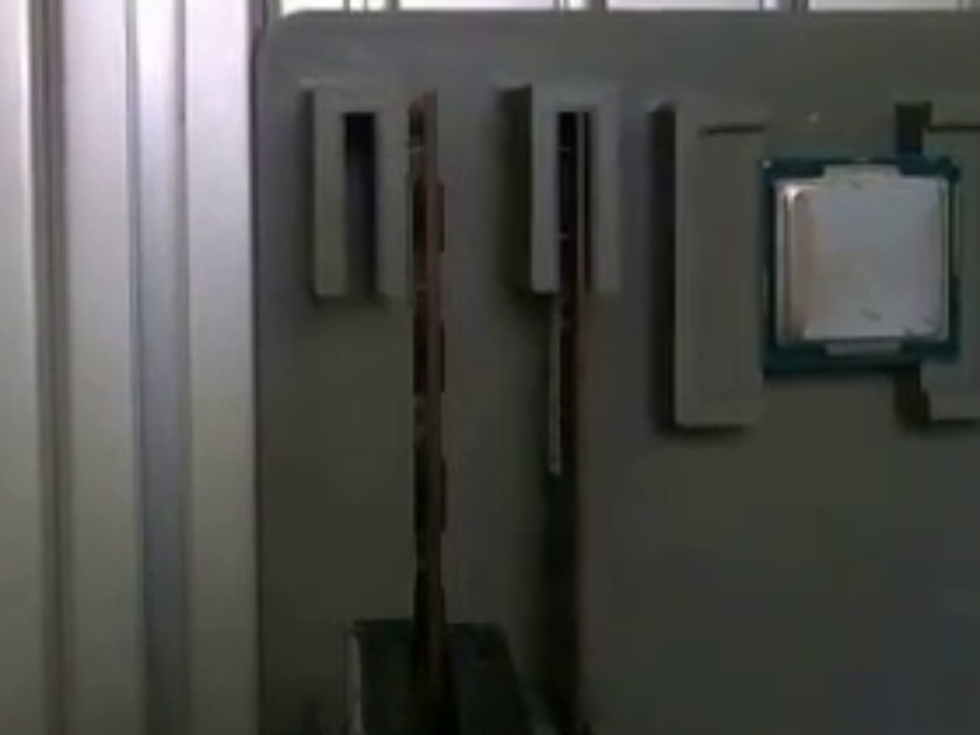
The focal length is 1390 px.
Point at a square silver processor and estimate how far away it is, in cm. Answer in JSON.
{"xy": [866, 232], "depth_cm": 24.3}
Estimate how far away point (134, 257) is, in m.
0.253
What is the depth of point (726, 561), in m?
0.256
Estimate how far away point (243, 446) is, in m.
0.255
